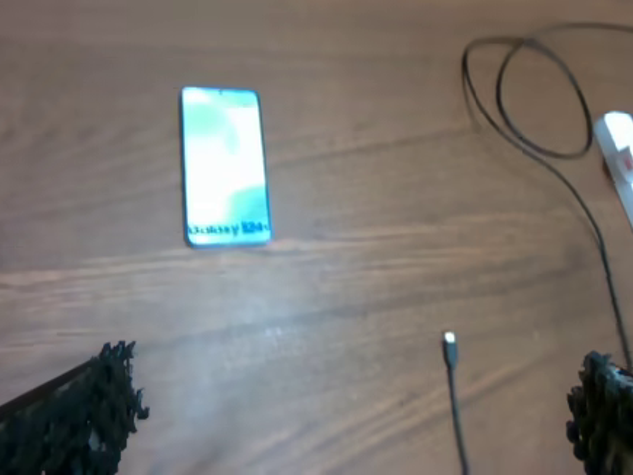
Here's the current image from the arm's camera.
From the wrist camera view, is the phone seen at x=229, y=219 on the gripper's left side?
Yes

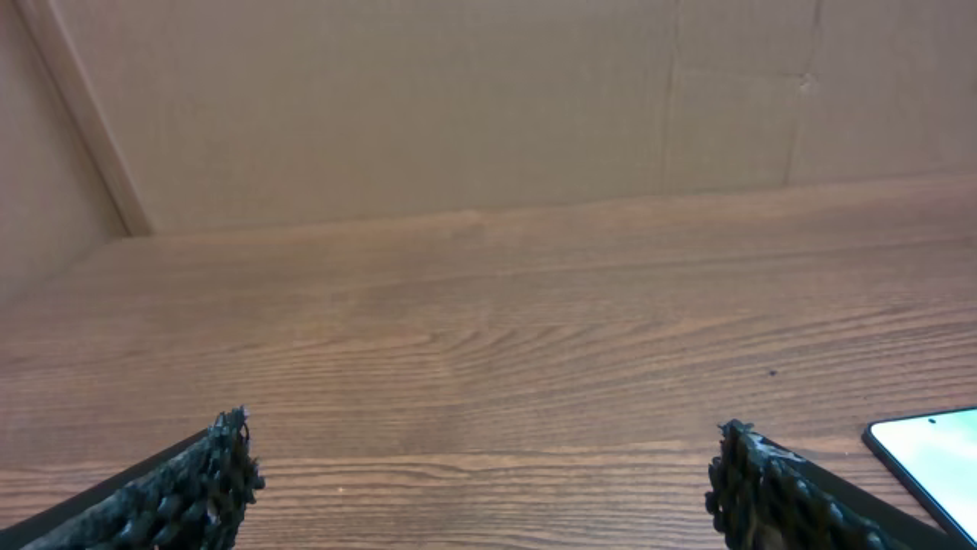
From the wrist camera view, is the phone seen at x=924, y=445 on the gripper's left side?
No

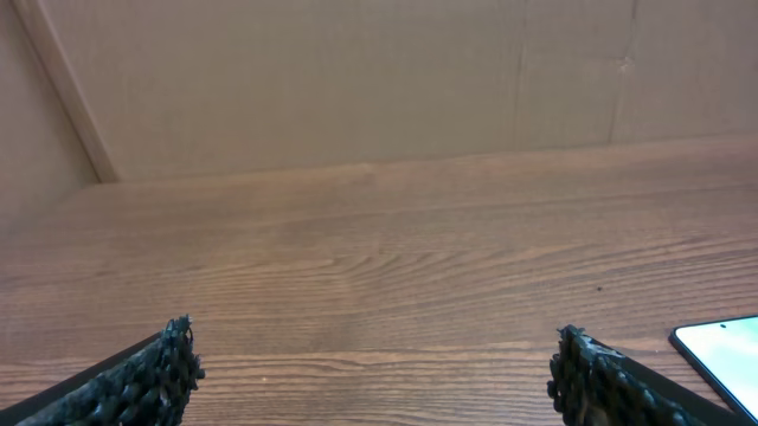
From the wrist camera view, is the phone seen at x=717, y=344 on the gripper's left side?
No

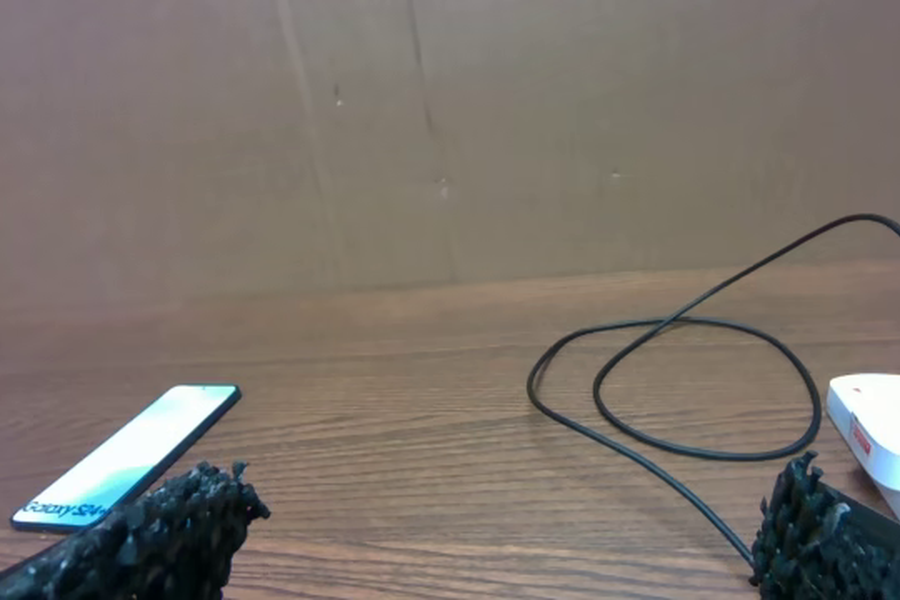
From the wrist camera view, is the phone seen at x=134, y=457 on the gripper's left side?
Yes

